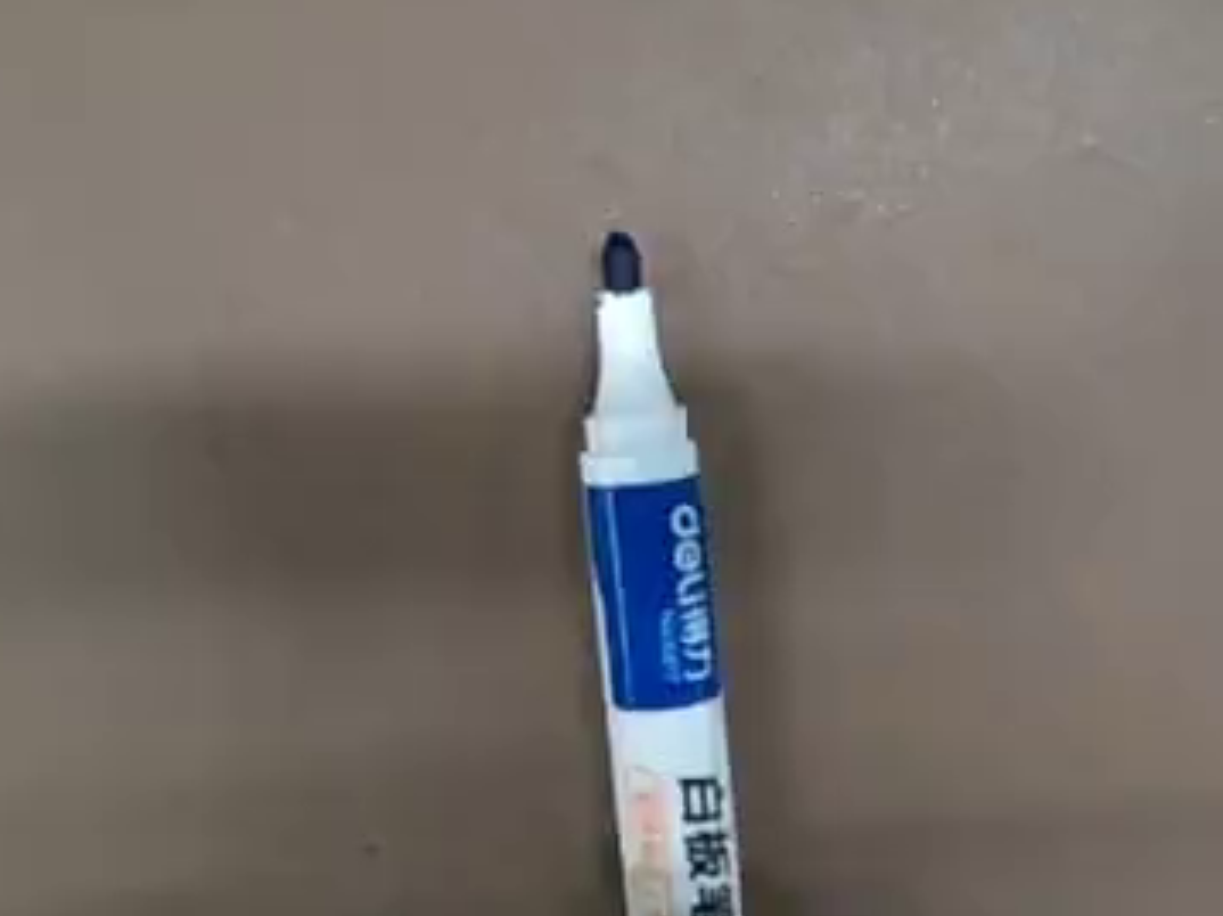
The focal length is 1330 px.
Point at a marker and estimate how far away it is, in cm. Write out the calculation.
Position in the image: (637, 463)
Endpoints: (613, 760), (726, 749)
Size in pixels = sqrt((726 - 613)^2 + (760 - 749)^2) = 114 px
Physical size: about 1.4 cm
Distance from the camera = focal length * physical size / size in pixels = 1330 * 1.4 / 114 = 16.3 cm
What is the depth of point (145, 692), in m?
0.178
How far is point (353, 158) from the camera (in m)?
0.167
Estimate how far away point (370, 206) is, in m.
0.168
